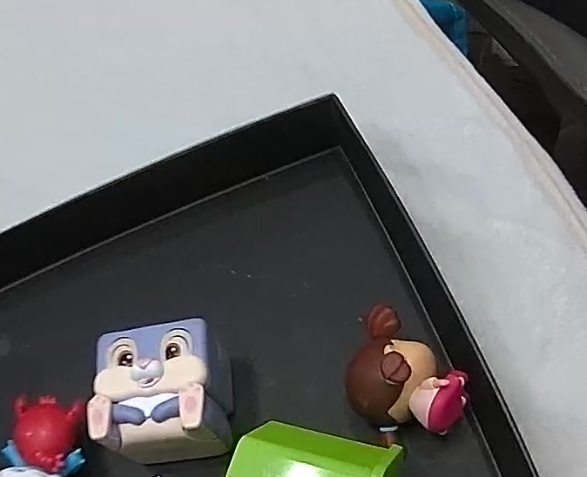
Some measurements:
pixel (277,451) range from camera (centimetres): 19
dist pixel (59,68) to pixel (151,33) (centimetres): 6
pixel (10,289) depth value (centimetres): 29
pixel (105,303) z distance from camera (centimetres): 28
